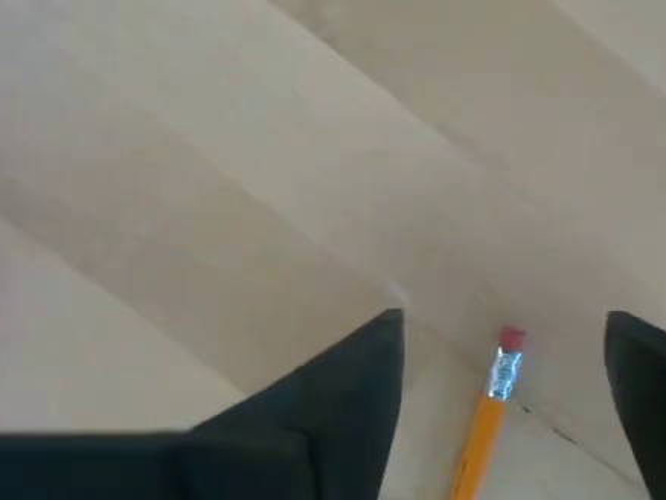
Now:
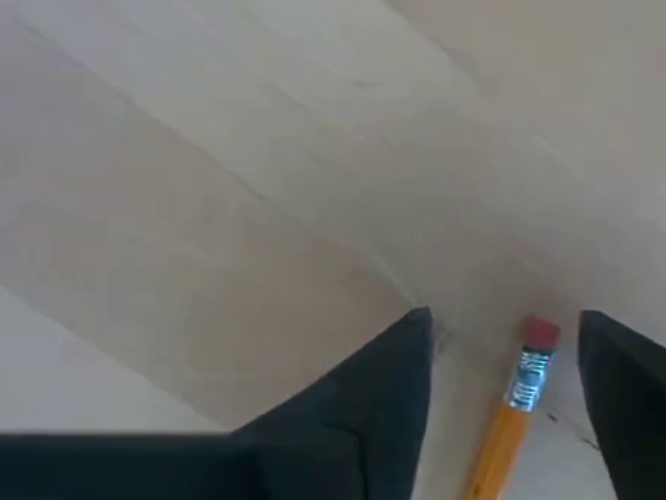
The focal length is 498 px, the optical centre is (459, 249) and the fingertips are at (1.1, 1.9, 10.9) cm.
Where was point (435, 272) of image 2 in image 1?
[431, 290]
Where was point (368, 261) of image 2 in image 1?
[381, 282]
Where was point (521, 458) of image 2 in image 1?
[498, 445]
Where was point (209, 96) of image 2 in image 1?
[269, 165]
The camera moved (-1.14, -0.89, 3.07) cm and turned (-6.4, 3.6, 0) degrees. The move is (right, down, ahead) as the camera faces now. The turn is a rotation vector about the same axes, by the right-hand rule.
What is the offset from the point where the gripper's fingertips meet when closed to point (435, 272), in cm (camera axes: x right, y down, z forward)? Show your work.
Match in image 1: (431, 290)
Lens distortion: small
Corrected for the turn = (431, 290) rotated by (6.4, -3.6, 0) degrees = (400, 234)
Shift in y = 234 - 272 = -38 px
Pixels from centre = 234 - 249 = -15 px
Depth = (focal length * move down - pixels from centre * move ahead) / shift = (498 * (-0.89) - (-15) * 3.07) / (-38) = (-443.22 - (-46.05)) / (-38) = -397.17 / (-38) = 10.5 cm
Right of the camera = (x - centre x) * depth / focal length = (435 - 459) * 10.5 / 498 = -0.5 cm
Down from the camera = (y - centre y) * depth / focal length = (272 - 249) * 10.5 / 498 = 0.5 cm
Offset = (right, down, depth) - fingertips = (-0.5, 0.5, 10.5) - (1.1, 1.9, 10.9) = (-1.6, -1.4, -0.4) cm
Would the fingertips close on that exact spot? maybe
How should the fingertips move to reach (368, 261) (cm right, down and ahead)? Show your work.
Match in image 1: (381, 282)
Lens distortion: small
Corrected for the turn = (381, 282) rotated by (6.4, -3.6, 0) degrees = (349, 226)
Shift in y = 226 - 261 = -35 px
Pixels from centre = 226 - 249 = -23 px
Depth = (focal length * move down - pixels from centre * move ahead) / shift = (498 * (-0.89) - (-23) * 3.07) / (-35) = (-443.22 - (-70.61)) / (-35) = -372.61 / (-35) = 10.6 cm
Right of the camera = (x - centre x) * depth / focal length = (368 - 459) * 10.6 / 498 = -1.9 cm
Down from the camera = (y - centre y) * depth / focal length = (261 - 249) * 10.6 / 498 = 0.3 cm
Offset = (right, down, depth) - fingertips = (-1.9, 0.3, 10.6) - (1.1, 1.9, 10.9) = (-3.0, -1.6, -0.3) cm
Would the fingertips close on that exact spot? maybe
